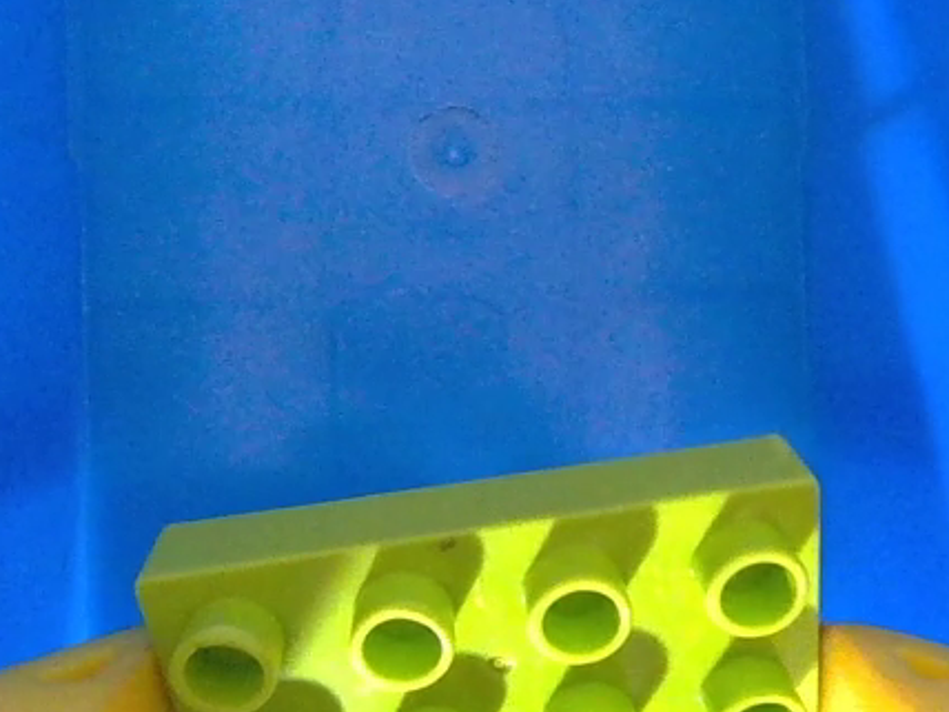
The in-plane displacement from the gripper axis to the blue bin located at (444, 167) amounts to 0.4 inches to the left and 1.3 inches up.
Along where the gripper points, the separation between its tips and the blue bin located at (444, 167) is 3.2 inches.
